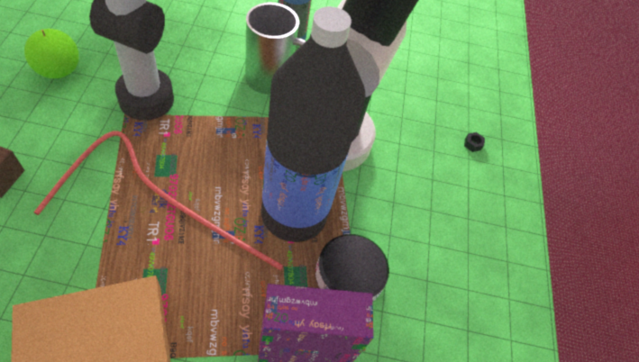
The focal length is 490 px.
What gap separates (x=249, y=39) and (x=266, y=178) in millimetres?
240

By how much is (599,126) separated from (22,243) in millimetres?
1879

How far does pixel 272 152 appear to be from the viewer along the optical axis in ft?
1.623

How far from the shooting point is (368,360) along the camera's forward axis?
0.554m

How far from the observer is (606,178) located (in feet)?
5.552

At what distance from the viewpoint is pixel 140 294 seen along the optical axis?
518 mm

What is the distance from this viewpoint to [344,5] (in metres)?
0.524

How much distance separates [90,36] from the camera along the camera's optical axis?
2.520 feet

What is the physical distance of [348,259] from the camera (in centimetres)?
58.0

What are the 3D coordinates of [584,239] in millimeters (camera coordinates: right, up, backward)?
(816, -180, -1545)

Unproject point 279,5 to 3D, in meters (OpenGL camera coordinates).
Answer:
(-0.057, 0.250, -0.700)

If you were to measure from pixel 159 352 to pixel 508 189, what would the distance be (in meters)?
0.516

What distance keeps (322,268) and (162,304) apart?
0.615ft

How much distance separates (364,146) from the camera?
677 mm

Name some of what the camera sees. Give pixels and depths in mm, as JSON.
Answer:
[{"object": "box", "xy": [313, 331], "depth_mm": 385}, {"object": "mug", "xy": [269, 48], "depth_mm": 676}, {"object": "bottle", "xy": [310, 129], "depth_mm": 433}]
